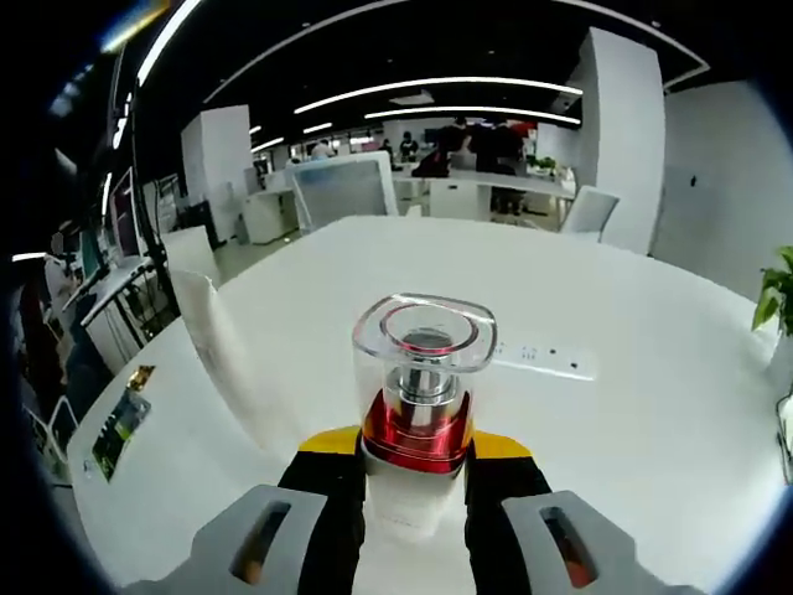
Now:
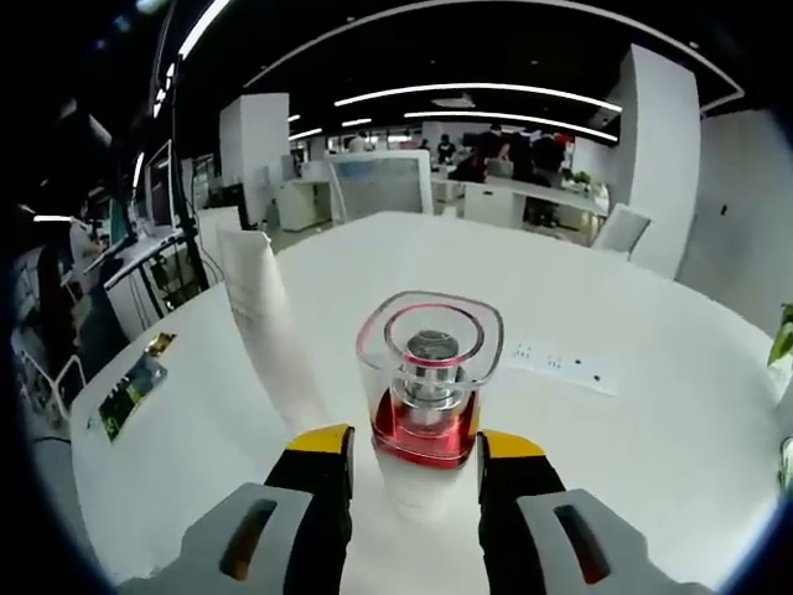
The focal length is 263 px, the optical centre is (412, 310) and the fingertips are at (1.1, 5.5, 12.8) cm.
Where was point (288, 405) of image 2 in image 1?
[259, 432]
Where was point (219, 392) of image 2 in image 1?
[200, 419]
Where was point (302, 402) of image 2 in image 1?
[273, 427]
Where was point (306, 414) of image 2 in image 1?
[279, 438]
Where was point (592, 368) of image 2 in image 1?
[569, 356]
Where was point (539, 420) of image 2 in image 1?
[519, 416]
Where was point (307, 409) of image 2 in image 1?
[280, 433]
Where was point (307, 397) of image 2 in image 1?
[278, 422]
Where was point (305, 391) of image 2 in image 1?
[275, 416]
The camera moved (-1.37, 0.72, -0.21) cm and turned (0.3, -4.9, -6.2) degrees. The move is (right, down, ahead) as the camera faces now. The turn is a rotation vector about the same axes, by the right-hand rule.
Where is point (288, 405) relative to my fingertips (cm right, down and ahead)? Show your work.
Same point in image 1: (259, 432)
Lens distortion: too large to triangulate
Depth ≈ 13.3 cm
Right of the camera ≈ -7.2 cm
Down from the camera ≈ 5.5 cm
Offset = (right, down, depth) − fingertips = (-7.2, 5.5, 13.3) − (1.1, 5.5, 12.8) = (-8.3, 0.0, 0.5) cm
Is that point where the fingertips would close? no
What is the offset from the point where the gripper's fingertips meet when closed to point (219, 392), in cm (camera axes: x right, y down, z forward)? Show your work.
Same point in image 1: (200, 419)
Lens distortion: too large to triangulate
Depth ≈ 23.4 cm
Right of the camera ≈ -22.4 cm
Down from the camera ≈ 9.5 cm
Offset = (right, down, depth) − fingertips = (-22.4, 9.5, 23.4) − (1.1, 5.5, 12.8) = (-23.5, 4.0, 10.6) cm
Is that point where the fingertips would close? no
